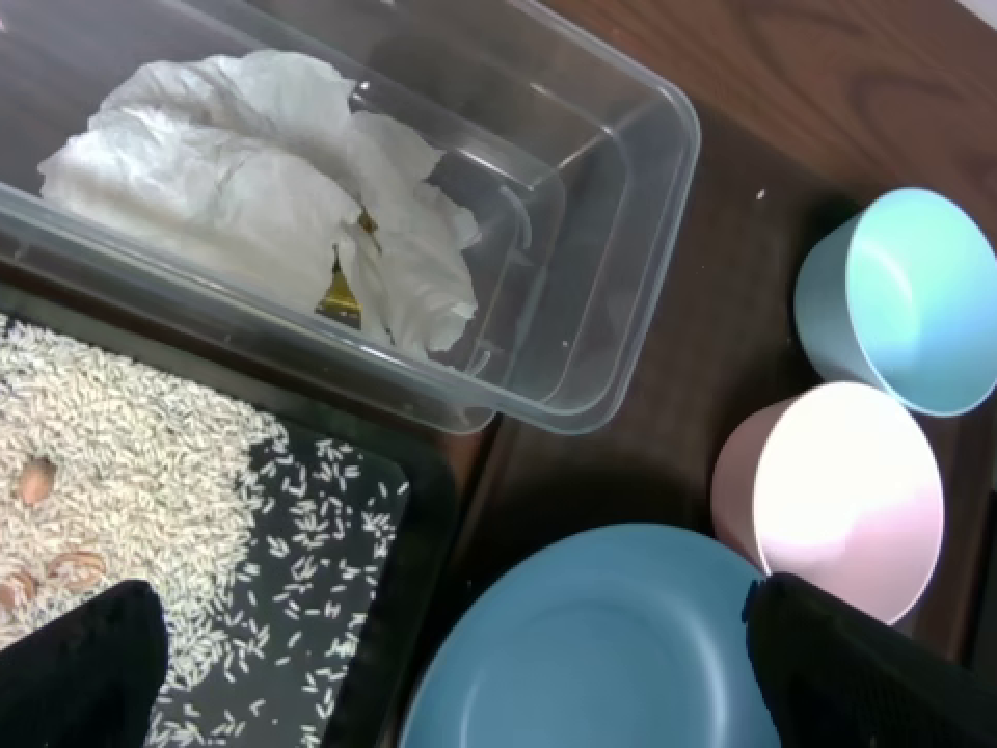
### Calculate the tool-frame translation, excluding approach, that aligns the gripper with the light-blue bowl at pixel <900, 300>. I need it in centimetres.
26.3 cm to the right, 6.0 cm down

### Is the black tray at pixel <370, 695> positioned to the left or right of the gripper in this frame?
Left

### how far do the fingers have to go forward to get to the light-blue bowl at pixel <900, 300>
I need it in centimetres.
~30.1 cm

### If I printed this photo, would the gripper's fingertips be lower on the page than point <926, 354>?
Yes

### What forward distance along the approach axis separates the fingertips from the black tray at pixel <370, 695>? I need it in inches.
~5.0 in

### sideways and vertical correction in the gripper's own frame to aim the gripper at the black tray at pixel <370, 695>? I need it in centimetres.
3.4 cm to the left, 17.6 cm down

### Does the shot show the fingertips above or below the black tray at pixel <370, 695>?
Above

